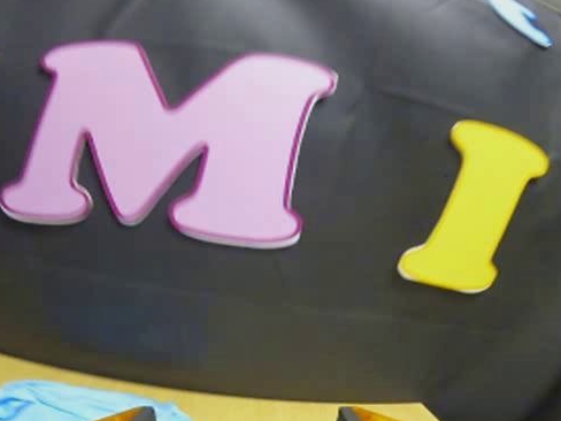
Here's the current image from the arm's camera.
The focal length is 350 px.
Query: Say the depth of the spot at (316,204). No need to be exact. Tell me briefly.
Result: The spot at (316,204) has a depth from the camera of 38 centimetres.
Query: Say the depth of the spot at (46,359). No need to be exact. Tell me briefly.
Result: The spot at (46,359) has a depth from the camera of 40 centimetres.
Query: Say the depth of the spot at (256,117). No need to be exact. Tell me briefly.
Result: The spot at (256,117) has a depth from the camera of 35 centimetres.
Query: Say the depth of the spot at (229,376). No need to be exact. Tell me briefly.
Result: The spot at (229,376) has a depth from the camera of 45 centimetres.
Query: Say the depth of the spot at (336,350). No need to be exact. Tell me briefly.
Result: The spot at (336,350) has a depth from the camera of 45 centimetres.
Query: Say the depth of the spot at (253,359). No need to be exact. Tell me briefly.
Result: The spot at (253,359) has a depth from the camera of 44 centimetres.
